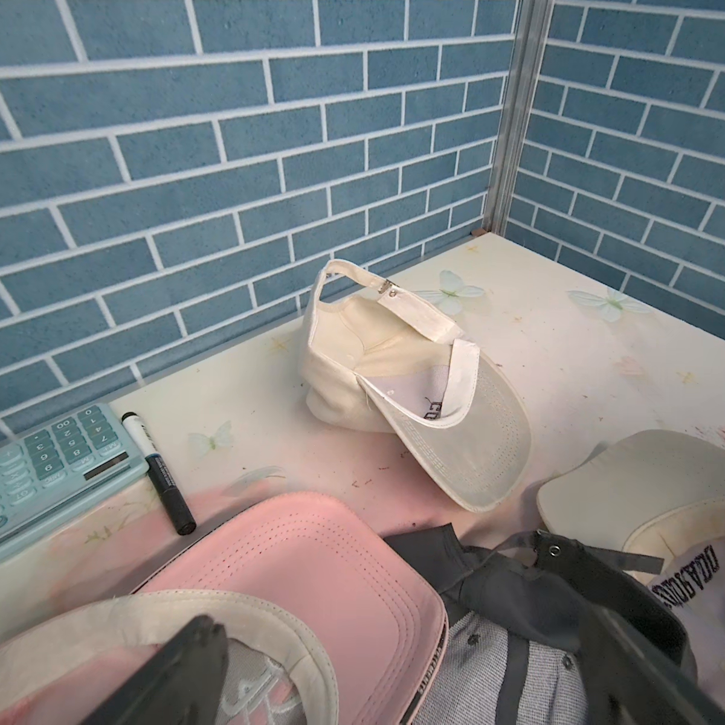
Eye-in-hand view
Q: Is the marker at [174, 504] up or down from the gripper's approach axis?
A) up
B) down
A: B
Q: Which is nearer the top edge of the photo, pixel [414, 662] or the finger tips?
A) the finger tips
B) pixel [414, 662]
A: A
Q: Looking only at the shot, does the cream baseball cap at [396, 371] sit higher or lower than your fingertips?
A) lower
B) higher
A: B
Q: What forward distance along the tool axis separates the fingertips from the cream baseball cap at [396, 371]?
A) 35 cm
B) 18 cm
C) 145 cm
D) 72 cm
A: A
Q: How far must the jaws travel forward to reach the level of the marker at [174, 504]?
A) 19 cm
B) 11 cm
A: A
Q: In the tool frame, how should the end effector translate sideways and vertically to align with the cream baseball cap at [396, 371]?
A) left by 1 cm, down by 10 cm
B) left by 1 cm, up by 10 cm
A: A
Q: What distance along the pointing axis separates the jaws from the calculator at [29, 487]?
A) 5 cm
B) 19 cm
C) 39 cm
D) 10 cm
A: B
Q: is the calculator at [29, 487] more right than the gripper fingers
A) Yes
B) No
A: B
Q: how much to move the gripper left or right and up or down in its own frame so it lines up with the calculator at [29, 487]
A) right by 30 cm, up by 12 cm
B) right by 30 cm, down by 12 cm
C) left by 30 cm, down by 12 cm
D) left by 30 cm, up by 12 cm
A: C
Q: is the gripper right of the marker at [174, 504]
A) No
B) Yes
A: B
